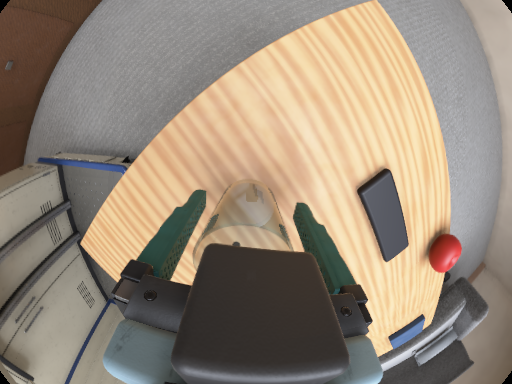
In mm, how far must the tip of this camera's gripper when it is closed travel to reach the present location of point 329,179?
91

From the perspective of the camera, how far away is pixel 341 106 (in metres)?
0.16

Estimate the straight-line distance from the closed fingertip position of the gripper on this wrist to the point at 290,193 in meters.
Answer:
0.05

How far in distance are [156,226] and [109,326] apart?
894 mm

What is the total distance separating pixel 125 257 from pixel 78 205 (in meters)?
0.51

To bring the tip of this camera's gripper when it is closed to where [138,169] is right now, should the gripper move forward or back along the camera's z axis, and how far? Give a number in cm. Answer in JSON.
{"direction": "forward", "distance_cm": 1.9}

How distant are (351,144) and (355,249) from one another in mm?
147

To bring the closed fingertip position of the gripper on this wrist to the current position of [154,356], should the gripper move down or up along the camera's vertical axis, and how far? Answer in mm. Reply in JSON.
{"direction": "down", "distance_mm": 30}

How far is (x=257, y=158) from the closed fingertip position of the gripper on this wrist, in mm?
48

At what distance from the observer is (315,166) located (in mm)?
188

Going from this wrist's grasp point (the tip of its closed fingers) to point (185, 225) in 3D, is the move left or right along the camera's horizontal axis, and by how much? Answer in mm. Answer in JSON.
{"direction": "left", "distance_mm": 39}

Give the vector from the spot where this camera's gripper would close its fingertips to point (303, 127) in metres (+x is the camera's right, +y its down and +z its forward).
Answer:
(0.051, -0.074, 0.005)

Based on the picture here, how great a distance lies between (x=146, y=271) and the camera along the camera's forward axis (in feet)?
0.21

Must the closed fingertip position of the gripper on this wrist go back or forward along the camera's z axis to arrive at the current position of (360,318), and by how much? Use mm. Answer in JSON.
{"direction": "back", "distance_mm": 120}

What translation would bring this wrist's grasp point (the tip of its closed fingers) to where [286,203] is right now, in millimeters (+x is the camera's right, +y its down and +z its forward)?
(38, 1, 35)

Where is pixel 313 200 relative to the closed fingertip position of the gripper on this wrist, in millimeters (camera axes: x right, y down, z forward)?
(68, -2, 34)

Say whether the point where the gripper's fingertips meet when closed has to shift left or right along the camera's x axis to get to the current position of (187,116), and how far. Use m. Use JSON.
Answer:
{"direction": "left", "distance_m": 0.063}

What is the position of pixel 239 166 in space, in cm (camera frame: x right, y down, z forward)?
(-1.7, -2.6, 18.8)

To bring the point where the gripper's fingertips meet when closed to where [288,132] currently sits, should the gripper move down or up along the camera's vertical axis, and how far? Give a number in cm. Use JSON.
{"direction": "up", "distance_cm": 6.9}

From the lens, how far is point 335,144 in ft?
0.59
